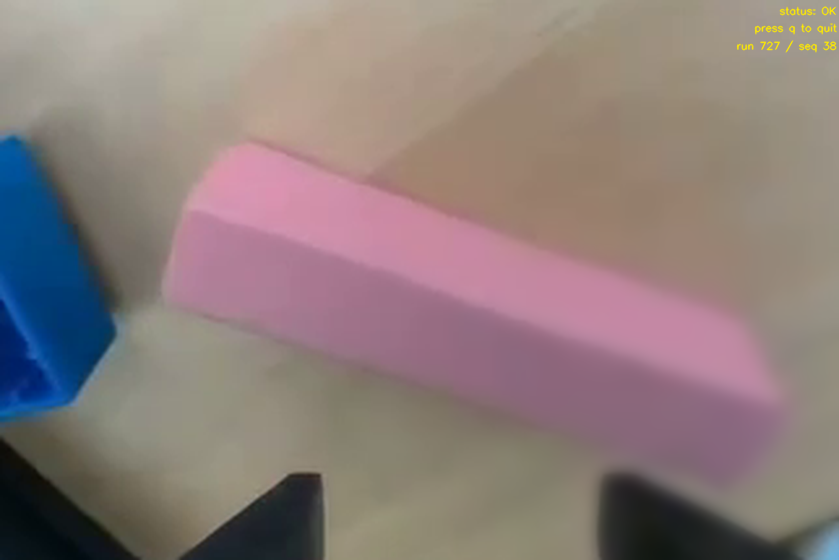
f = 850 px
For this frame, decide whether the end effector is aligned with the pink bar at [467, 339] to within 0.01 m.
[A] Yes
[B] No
B
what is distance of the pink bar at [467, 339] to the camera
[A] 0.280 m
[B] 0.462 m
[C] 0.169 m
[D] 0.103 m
D
